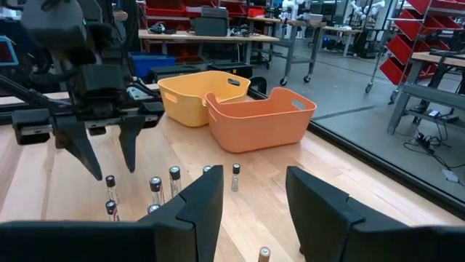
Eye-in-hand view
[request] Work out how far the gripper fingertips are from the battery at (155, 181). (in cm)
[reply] 20.8 cm
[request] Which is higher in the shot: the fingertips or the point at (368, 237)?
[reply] the fingertips
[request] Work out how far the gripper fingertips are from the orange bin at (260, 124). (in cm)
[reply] 31.5 cm
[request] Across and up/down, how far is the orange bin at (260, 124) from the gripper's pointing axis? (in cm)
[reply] right 3.5 cm / down 7.8 cm
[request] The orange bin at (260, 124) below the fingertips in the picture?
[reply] no
